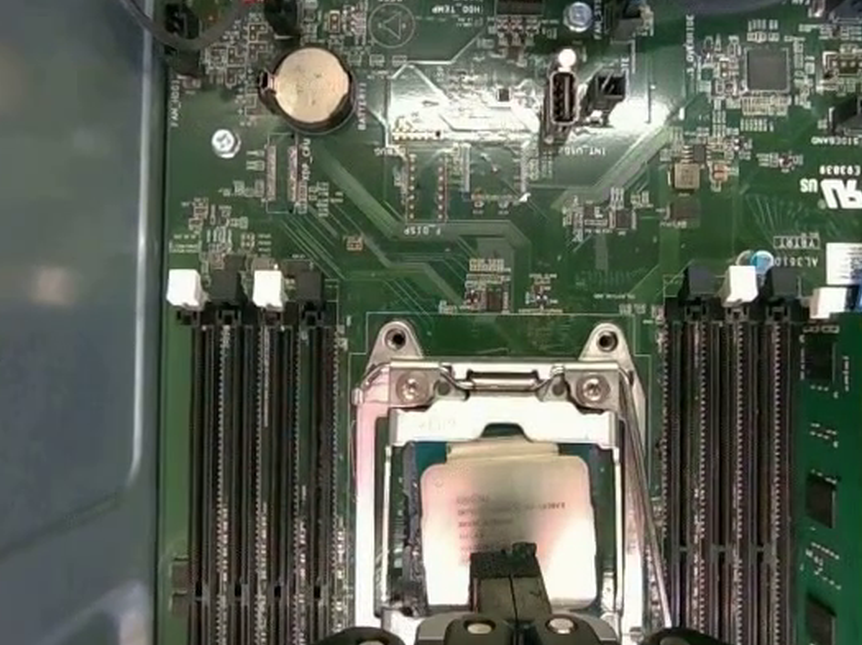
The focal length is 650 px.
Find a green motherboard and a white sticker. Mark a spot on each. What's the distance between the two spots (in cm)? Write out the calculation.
Green motherboard: at (787, 141), depth ≈ 17.5 cm
White sticker: at (844, 256), depth ≈ 17.5 cm
Difference in the image plane ≈ 3.5 cm
Depth difference = 17.5 − 17.5 = 0.0 cm
Total distance = √(difference in the image plane² + depth difference²) = √(3.5² + 0.0²) = 3.5 cm
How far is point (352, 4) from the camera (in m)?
0.176
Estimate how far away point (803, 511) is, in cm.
16.2
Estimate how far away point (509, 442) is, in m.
0.165
